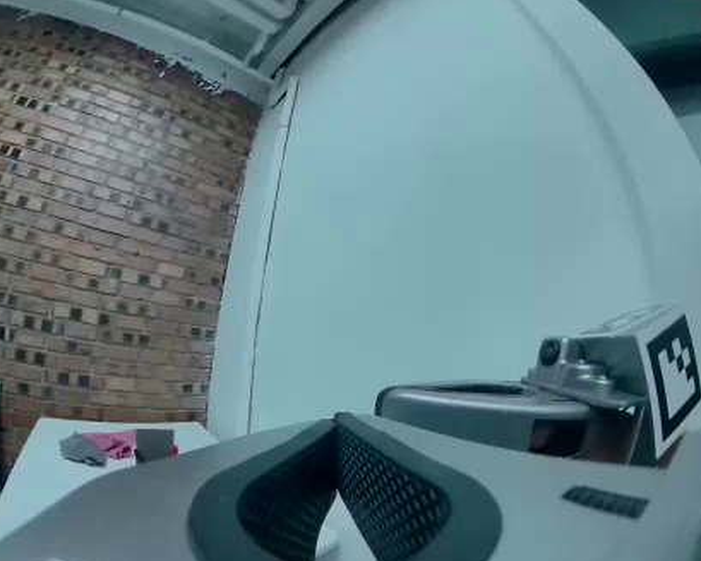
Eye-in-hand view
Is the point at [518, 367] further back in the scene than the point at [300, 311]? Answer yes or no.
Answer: no
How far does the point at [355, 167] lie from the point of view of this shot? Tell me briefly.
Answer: Looks like 65.3 centimeters.
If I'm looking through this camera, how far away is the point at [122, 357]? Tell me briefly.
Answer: Estimated at 74.2 centimeters.
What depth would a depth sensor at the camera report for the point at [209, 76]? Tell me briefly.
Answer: About 113.4 centimeters from the camera.
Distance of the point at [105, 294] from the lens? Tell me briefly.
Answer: Somewhere near 73.0 centimeters.
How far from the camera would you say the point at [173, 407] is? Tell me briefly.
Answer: Roughly 84.6 centimeters.
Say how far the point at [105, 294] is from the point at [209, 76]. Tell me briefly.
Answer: approx 128.2 centimeters
